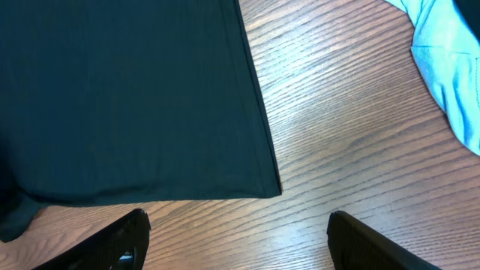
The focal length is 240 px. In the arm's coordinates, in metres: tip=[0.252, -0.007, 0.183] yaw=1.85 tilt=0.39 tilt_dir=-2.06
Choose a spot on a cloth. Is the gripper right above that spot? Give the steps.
Cloth: pixel (445, 47)
Spot straight below the gripper: (286, 138)
Error right in the picture: about 0.135 m
Error up in the picture: about 0.089 m
Picture right, in the arm's axes = (cos(yaw), sin(yaw)) = (cos(1.85), sin(1.85)) = (-0.276, 0.961)
Picture up, in the arm's axes = (-sin(yaw), cos(yaw)) = (-0.961, -0.276)
Move = error right * picture right + error up * picture up = 0.135 * (-0.276, 0.961) + 0.089 * (-0.961, -0.276) = (-0.123, 0.105) m
Target = tip + move = (0.252, -0.007) + (-0.123, 0.105) = (0.129, 0.098) m
Length of the move = sqrt((-0.123)^2 + 0.105^2) = 0.162 m
Lined up (within 0.02 m)? 0.162 >= 0.02, so no
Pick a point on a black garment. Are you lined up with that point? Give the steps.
Black garment: pixel (133, 124)
Spot straight below the gripper: (286, 138)
Error right in the picture: about -0.210 m
Error up in the picture: about 0.006 m
Picture right, in the arm's axes = (cos(yaw), sin(yaw)) = (cos(1.85), sin(1.85)) = (-0.276, 0.961)
Picture up, in the arm's axes = (-sin(yaw), cos(yaw)) = (-0.961, -0.276)
Move = error right * picture right + error up * picture up = -0.210 * (-0.276, 0.961) + 0.006 * (-0.961, -0.276) = (0.052, -0.203) m
Target = tip + move = (0.252, -0.007) + (0.052, -0.203) = (0.304, -0.210) m
Length of the move = sqrt(0.052^2 + (-0.203)^2) = 0.210 m
Lined up (within 0.02 m)? 0.210 >= 0.02, so no
